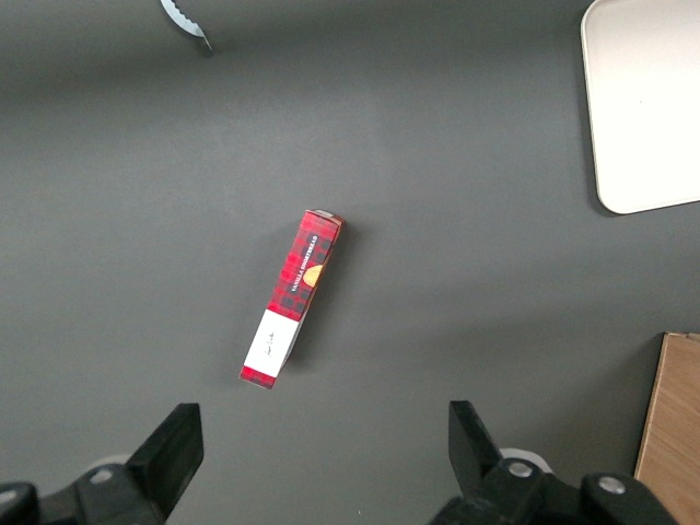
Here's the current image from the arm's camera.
[request] please estimate depth for the red snack box seen at column 291, row 298
No need to be exact. Answer in a sentence.
[reply] It's roughly 48 cm from the lens.
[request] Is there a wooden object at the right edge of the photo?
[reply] Yes, partly in view.
[request] Give me the range from the camera to pixel column 337, row 24. No need to be exact. Tell me briefly.
[reply] Close to 51 cm.
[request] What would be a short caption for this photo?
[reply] Robot gripper above a plaid carton
[request] Any idea how far the red snack box seen at column 291, row 298 is from the tray seen at column 644, row 111? No need to be exact. Tell me briefly.
[reply] Straight line: 49 cm.
[request] Along the viewing direction, how far away is pixel column 261, row 326? No need to be exact. Tell me briefly.
[reply] Estimated at 50 cm.
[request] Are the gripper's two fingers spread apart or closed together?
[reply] The gripper's fingers are spread apart.
